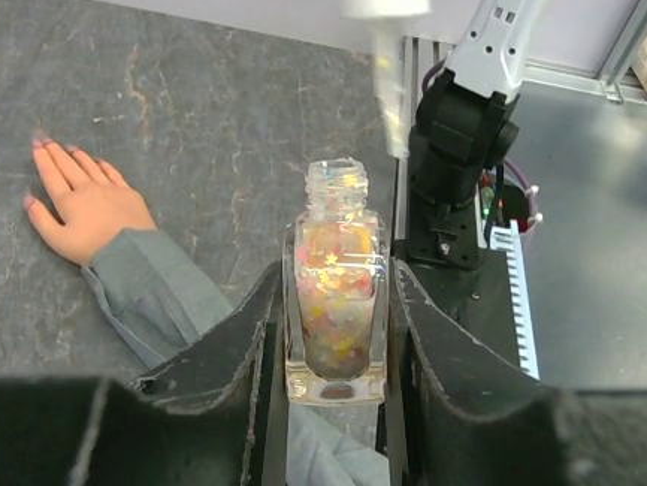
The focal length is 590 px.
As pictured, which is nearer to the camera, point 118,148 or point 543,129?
point 118,148

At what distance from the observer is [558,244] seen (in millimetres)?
592

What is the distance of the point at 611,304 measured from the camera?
551mm

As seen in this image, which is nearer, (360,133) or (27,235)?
(27,235)

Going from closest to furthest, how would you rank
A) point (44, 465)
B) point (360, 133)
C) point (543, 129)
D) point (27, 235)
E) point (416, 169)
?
point (44, 465)
point (27, 235)
point (416, 169)
point (360, 133)
point (543, 129)

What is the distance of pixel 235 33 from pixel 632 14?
530mm

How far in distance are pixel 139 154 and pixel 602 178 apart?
20.48 inches

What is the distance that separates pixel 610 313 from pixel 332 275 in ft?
1.693

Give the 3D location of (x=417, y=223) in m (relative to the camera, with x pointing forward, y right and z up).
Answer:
(0.573, 0.093, 0.020)

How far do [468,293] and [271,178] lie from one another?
0.227 m

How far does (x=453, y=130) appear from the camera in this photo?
498mm

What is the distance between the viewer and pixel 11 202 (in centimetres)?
53.6

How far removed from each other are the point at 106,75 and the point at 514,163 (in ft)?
1.583

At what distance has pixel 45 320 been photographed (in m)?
0.469

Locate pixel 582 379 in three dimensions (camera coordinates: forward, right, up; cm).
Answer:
(49.5, 22.0, -11.5)

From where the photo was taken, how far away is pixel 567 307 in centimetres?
54.3

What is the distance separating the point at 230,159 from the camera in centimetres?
61.0

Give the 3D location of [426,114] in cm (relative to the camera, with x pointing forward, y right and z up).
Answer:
(50.4, 9.0, 11.3)

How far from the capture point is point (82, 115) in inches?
24.48

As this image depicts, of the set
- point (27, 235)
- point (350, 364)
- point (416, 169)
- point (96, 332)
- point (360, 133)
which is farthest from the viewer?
point (360, 133)

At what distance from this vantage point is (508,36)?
445 millimetres

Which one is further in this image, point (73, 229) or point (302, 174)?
point (302, 174)

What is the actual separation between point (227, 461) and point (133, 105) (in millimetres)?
627
